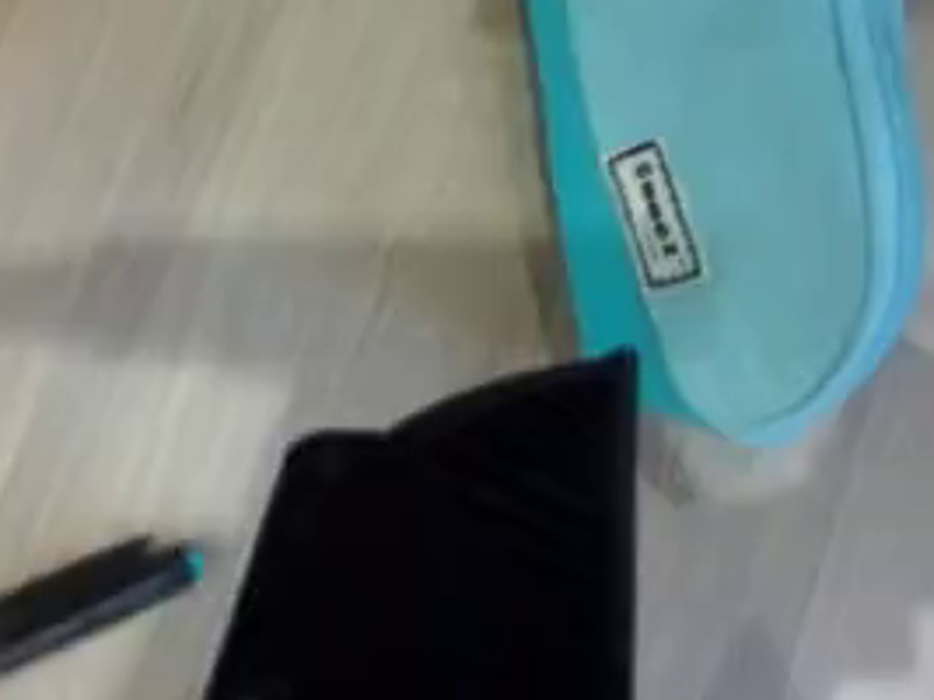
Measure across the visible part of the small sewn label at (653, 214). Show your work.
Real span ≈ 3.4 cm
Endpoints: (630, 151), (679, 286)
Apparent span = √((679 - 630)² + (286 - 151)²) = 144 px
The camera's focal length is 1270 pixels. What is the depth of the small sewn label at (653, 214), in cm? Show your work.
Depth = focal length · real span / apparent span = 1270 · 3.4 / 144 = 30.0 cm
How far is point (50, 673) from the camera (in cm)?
29.6
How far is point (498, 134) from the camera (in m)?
0.331
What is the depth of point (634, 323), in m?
0.297
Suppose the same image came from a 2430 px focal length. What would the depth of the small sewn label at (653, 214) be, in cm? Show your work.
Depth = focal length · real span / apparent span = 2430 · 3.4 / 144 = 57.4 cm
